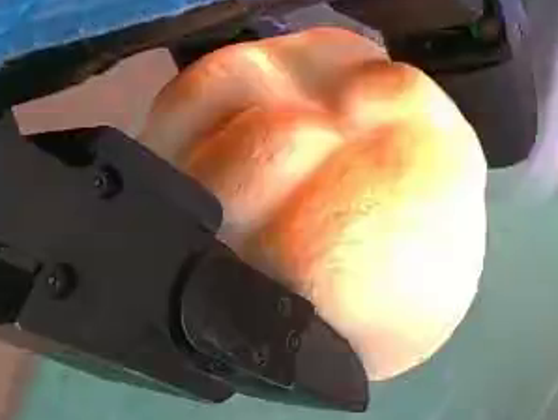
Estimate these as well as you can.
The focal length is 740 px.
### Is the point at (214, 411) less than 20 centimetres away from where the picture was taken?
No.

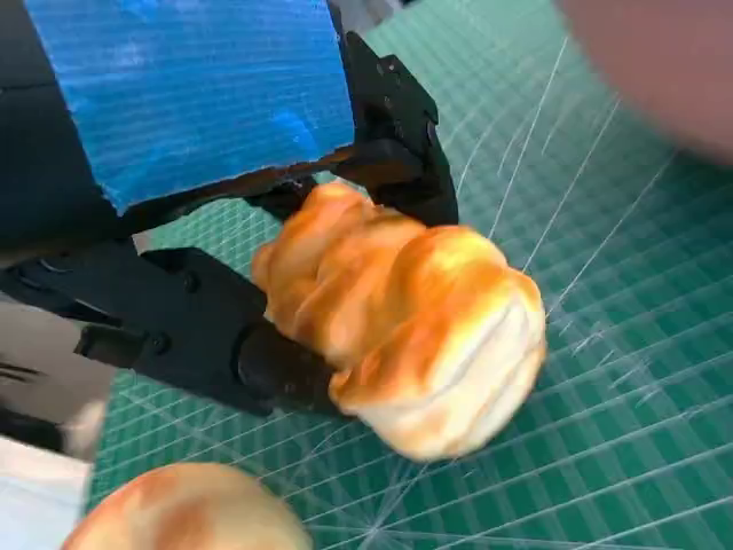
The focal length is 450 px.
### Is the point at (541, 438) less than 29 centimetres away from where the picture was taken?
Yes.

